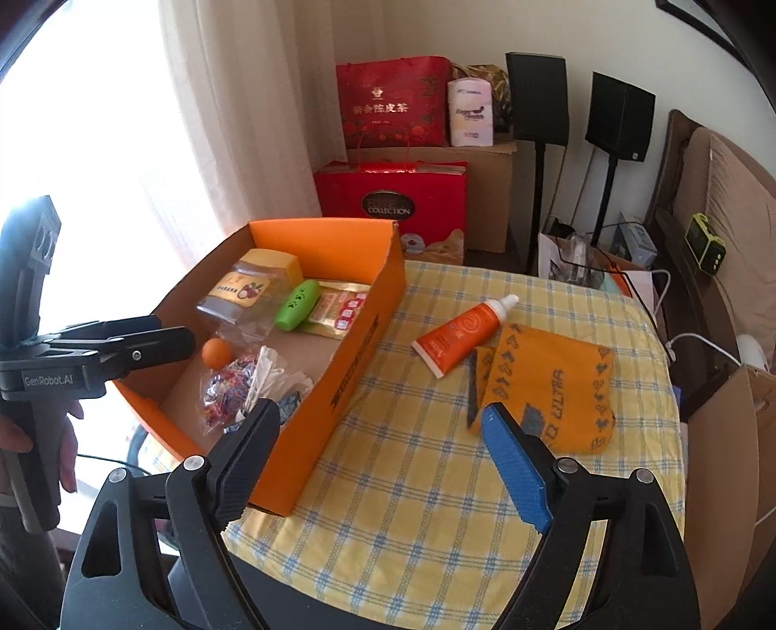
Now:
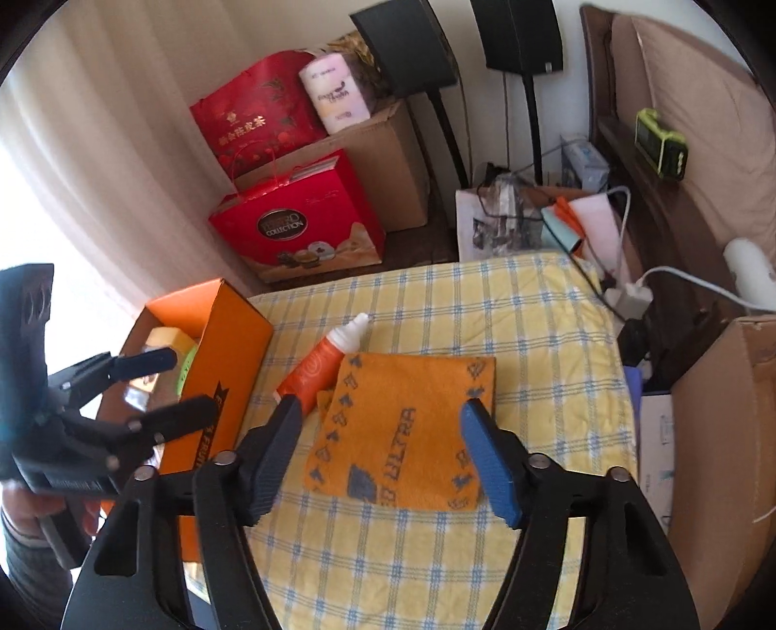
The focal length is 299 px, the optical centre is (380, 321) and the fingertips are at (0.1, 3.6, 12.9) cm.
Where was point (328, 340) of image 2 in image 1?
[488, 306]
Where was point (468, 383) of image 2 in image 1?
[598, 361]
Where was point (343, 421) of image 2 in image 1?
[508, 371]
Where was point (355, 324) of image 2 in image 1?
[507, 301]
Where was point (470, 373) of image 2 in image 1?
[599, 354]
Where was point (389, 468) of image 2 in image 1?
[554, 409]
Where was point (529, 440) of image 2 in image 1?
[623, 413]
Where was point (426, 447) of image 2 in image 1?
[576, 398]
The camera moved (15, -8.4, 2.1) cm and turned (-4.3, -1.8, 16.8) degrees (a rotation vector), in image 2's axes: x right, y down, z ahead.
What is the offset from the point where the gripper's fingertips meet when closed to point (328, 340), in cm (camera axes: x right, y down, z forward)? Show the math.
Same point in image 1: (488, 306)
Lens distortion: small
With the camera's turn undone = (488, 306) rotated by (4.3, 1.8, -16.8) degrees = (487, 251)
Disparity in x = 487 - 328 = 159 px
Pixels from centre = 487 - 380 = 107 px
Depth = (focal length * move right - pixels from centre * move ahead) / disparity = (299 * 15 - 107 * 2.1) / 159 = (4485 - 224.7) / 159 = 4260.3 / 159 = 26.8 cm
Right of the camera = (x - centre x) * depth / focal length = (328 - 380) * 26.8 / 299 = -4.7 cm
Down from the camera = (y - centre y) * depth / focal length = (340 - 321) * 26.8 / 299 = 1.7 cm
From the fingertips = (right, down, depth) - fingertips = (-4.7, 1.7, 26.8) - (0.1, 3.6, 12.9) = (-4.8, -1.9, 13.9) cm
Between the fingers? no
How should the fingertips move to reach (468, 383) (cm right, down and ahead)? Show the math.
Same point in image 1: (598, 361)
Lens distortion: too large to triangulate
Depth by eye ~ 19.8 cm
Right of the camera ~ 6.1 cm
Down from the camera ~ 4.3 cm
From the fingertips = (right, down, depth) - fingertips = (6.1, 4.3, 19.8) - (0.1, 3.6, 12.9) = (6.0, 0.7, 6.9) cm
Between the fingers? no
